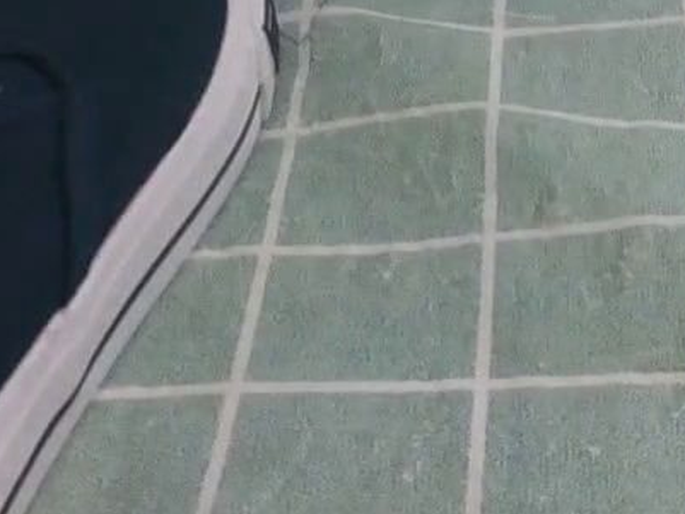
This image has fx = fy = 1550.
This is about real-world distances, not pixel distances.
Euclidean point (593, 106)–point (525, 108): 1.6 centimetres.
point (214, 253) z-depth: 33.8 centimetres.
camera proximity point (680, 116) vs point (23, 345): Point (23, 345).
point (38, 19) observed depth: 31.1 centimetres.
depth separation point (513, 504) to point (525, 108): 8.2 centimetres.
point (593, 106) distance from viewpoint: 35.6 centimetres.
